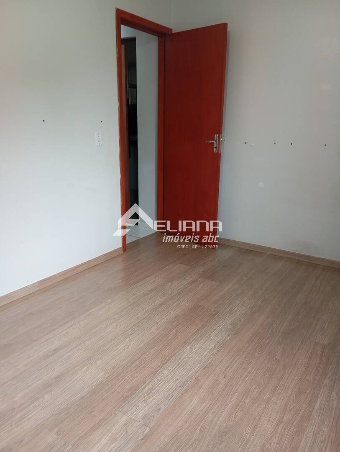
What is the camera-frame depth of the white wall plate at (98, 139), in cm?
309.5
